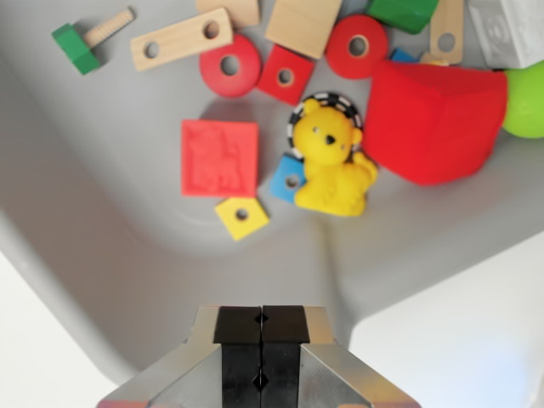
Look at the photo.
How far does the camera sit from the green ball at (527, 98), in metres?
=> 0.301m
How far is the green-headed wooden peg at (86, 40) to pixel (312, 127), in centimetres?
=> 18.1cm
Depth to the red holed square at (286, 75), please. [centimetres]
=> 34.5cm
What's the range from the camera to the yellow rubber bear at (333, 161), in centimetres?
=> 33.6cm
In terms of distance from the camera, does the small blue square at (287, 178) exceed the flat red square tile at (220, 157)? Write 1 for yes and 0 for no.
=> 1
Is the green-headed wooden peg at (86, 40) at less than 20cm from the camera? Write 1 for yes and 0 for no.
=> 0
